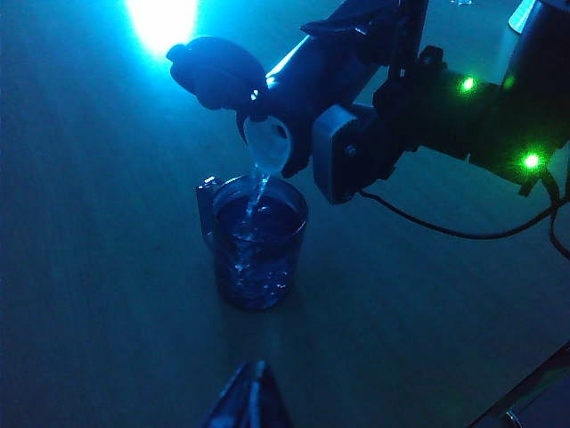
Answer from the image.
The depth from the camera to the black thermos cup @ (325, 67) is 28.9 cm.
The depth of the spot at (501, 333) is 37.5 cm.
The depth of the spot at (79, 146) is 48.3 cm.
